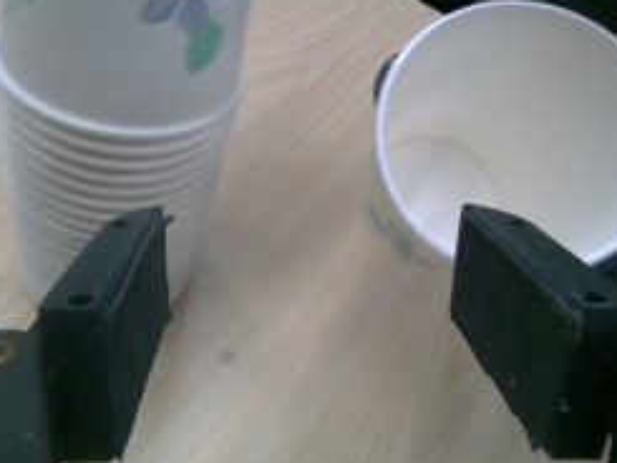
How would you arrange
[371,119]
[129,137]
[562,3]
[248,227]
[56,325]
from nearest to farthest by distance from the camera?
[56,325], [129,137], [562,3], [248,227], [371,119]

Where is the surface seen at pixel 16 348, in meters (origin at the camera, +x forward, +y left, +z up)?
(0.068, 0.038, -0.015)

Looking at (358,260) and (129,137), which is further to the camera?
(358,260)

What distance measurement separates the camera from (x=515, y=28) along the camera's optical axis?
15.0 cm

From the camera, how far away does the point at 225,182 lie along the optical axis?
0.911 feet

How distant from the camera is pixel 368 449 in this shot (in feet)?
0.701

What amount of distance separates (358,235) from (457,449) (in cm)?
10.8

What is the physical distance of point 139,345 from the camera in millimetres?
86

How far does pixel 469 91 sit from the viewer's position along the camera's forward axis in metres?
0.170

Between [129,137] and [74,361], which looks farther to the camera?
[129,137]

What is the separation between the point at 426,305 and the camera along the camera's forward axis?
26.9cm

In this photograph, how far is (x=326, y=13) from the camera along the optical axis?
1.404 feet

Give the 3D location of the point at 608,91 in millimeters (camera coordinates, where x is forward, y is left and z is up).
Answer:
(150, -79, 37)

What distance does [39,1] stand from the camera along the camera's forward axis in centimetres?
11.6

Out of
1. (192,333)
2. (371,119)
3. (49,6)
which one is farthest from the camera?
(371,119)

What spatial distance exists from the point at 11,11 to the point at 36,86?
0.72 inches

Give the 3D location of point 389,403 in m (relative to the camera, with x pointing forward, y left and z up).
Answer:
(0.229, -0.032, -0.070)

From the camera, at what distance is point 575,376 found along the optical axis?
75mm

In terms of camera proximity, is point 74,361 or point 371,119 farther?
point 371,119

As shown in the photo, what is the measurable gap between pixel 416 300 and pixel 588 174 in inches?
4.85

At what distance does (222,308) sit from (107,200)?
0.090 meters

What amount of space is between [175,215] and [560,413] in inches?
4.97

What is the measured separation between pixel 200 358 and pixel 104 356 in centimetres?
14.7
